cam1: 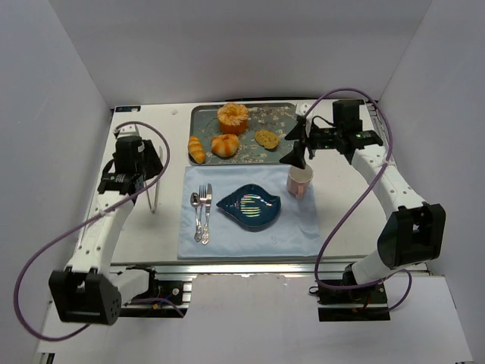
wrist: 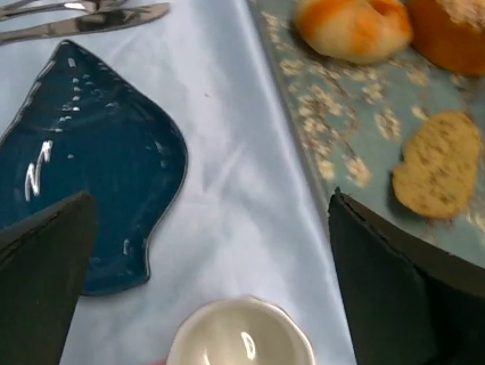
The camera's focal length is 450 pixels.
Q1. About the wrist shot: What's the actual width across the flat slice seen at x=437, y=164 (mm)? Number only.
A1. 64

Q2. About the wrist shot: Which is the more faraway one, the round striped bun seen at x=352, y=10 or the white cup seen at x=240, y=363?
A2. round striped bun

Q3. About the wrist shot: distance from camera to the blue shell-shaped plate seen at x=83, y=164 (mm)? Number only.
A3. 370

